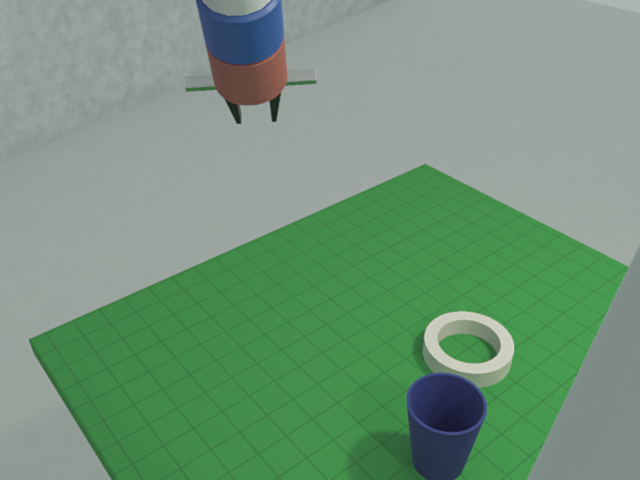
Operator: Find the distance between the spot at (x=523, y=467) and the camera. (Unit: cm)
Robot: 67.4 cm
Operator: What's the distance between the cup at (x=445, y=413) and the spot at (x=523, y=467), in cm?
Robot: 9.6 cm
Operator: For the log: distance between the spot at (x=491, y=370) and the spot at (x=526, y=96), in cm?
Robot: 318.3 cm
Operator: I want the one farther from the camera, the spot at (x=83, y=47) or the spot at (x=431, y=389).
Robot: the spot at (x=83, y=47)
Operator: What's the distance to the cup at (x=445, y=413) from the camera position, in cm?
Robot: 68.2 cm
